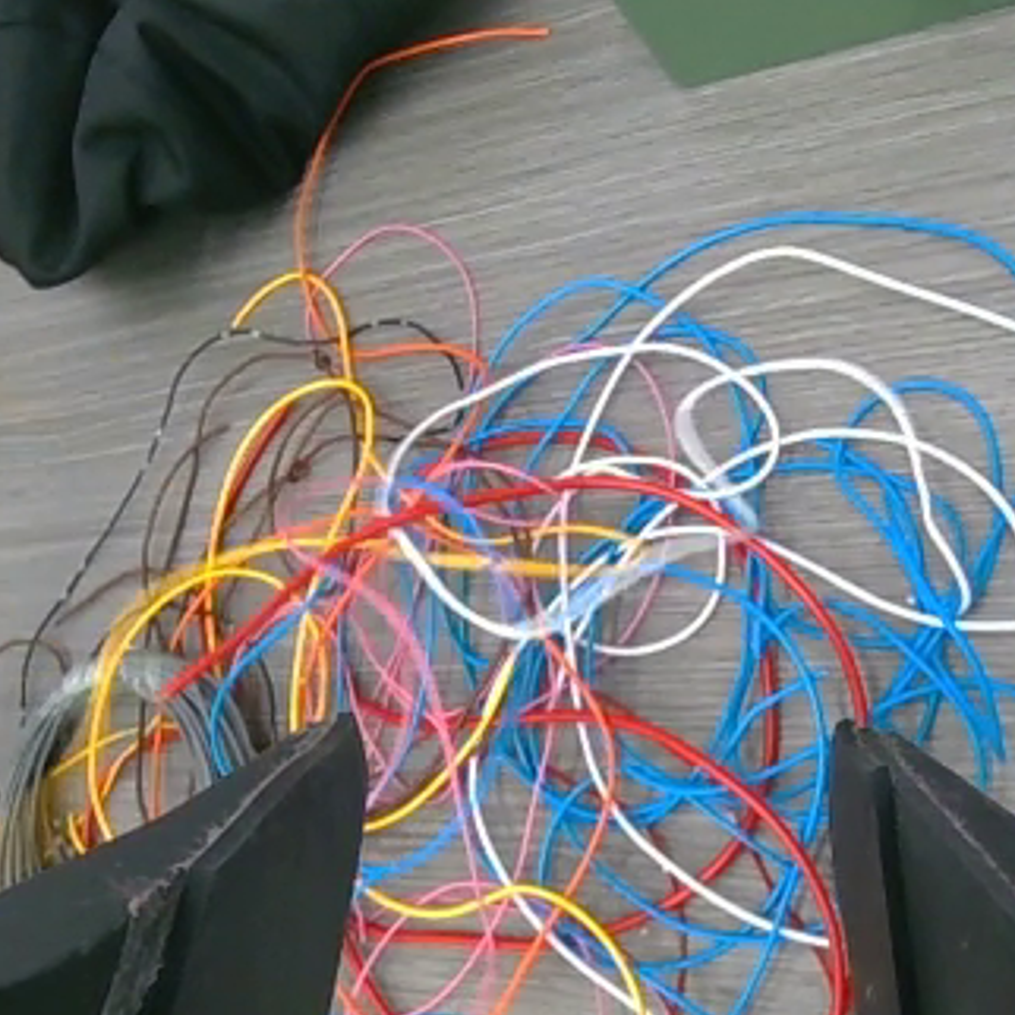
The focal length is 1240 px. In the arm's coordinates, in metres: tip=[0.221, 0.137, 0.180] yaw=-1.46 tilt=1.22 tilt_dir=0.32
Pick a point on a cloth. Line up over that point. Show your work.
Cloth: pixel (127, 39)
Going straight down, the gripper lands at: (943, 872)
Gap right in the picture: about -0.219 m
Gap up in the picture: about 0.258 m
Picture right, in the arm's axes = (cos(yaw), sin(yaw)) = (cos(-1.46), sin(-1.46)) = (0.111, -0.994)
Picture up, in the arm's axes = (-sin(yaw), cos(yaw)) = (0.994, 0.111)
Move = gap right * picture right + gap up * picture up = -0.219 * (0.111, -0.994) + 0.258 * (0.994, 0.111) = (0.232, 0.246) m
New position = tip + move = (0.221, 0.137) + (0.232, 0.246) = (0.453, 0.383) m
Distance to move = sqrt(0.232^2 + 0.246^2) = 0.338 m
Lined up before moving (within 0.02 m)? 0.338 >= 0.02, so no
